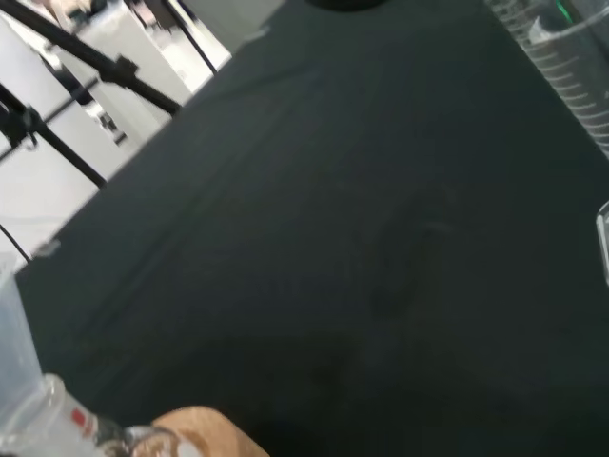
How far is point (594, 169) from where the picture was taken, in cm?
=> About 25.7 cm.
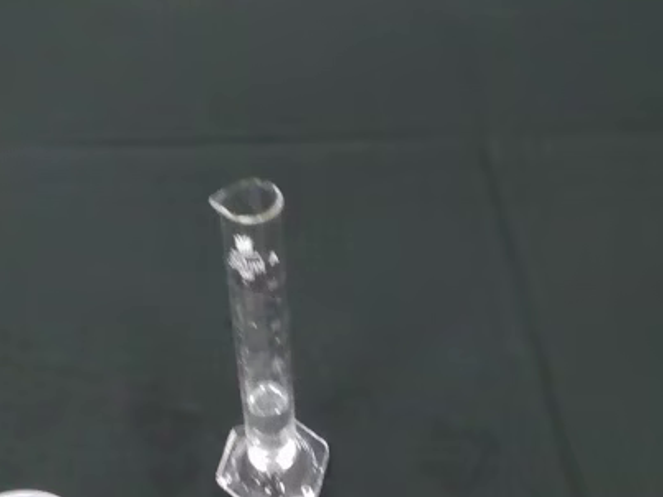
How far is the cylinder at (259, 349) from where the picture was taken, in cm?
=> About 47.7 cm.
